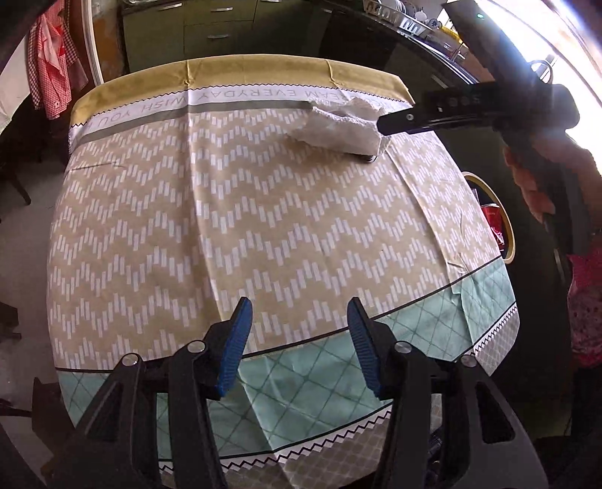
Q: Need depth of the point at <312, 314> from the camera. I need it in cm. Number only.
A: 17.6
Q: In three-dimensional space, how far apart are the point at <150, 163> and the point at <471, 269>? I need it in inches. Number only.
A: 15.6
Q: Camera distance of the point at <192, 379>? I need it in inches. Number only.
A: 2.3
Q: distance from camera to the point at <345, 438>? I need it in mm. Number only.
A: 139
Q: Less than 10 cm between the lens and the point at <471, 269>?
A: no
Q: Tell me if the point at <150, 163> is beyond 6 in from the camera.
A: yes
